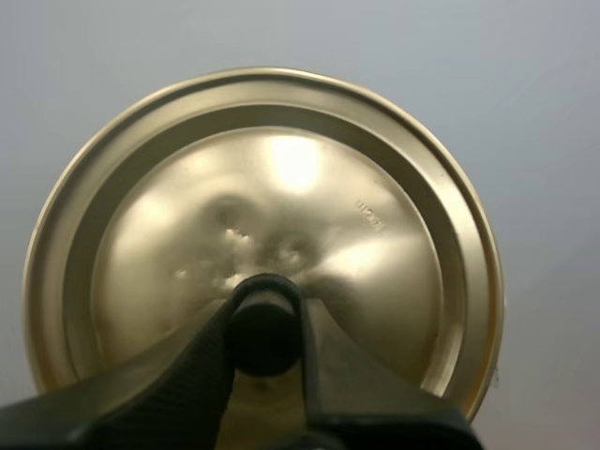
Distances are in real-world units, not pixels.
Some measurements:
pixel (530, 217)–pixel (528, 164) distance: 6.2 cm
pixel (581, 274) depth estimate: 44.5 cm
pixel (562, 427) distance from lens: 53.9 cm
pixel (462, 146) depth value: 36.9 cm
spatial distance pixel (39, 112) to pixel (581, 274): 62.0 cm
front-most of pixel (530, 217), pixel (39, 112): Pixel (39, 112)
sensor-to-pixel (528, 164) distance: 38.3 cm
